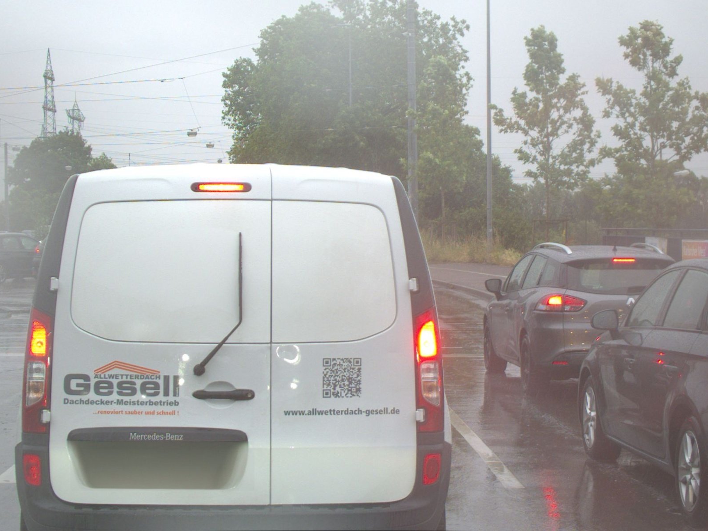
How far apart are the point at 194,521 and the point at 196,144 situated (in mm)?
1412

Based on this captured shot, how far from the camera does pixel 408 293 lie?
584cm

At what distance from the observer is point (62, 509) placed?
5742 mm

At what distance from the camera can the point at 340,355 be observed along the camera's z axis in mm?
5776

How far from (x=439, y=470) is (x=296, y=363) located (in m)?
0.69

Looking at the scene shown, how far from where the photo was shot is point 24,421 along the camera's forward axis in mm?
5905

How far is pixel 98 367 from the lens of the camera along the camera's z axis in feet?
18.9

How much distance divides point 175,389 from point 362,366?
720 millimetres

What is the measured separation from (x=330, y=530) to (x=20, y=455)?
121 centimetres

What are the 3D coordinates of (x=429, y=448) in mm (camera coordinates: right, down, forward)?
(289, 697, 5814)

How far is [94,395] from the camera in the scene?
583 cm

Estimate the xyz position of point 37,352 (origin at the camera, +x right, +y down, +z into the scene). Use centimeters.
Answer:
(-121, 33, 576)

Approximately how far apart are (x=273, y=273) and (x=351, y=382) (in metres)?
0.51

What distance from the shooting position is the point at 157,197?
19.1 ft

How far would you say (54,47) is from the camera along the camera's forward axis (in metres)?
5.72

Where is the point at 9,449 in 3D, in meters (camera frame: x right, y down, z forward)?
(-1.32, 0.70, 5.76)

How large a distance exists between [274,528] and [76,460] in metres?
0.79

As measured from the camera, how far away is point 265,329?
5.77 metres
